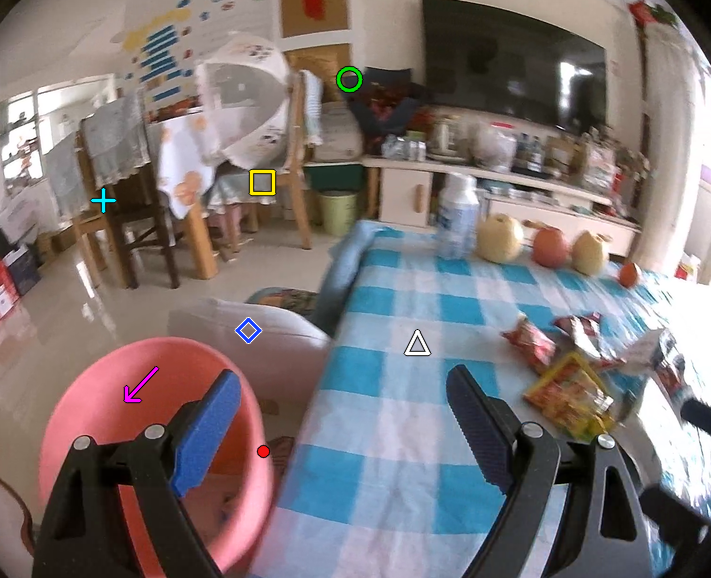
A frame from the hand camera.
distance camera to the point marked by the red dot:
15.2 cm
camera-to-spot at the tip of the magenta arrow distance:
19.9 cm
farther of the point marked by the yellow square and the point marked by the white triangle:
The point marked by the yellow square
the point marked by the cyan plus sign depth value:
92.3 cm
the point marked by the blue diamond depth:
30.5 cm
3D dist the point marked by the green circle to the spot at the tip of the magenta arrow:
157.9 cm
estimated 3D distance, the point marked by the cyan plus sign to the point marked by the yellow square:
81.5 cm
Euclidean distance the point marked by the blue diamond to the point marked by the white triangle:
18.4 cm
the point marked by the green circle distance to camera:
121.3 cm
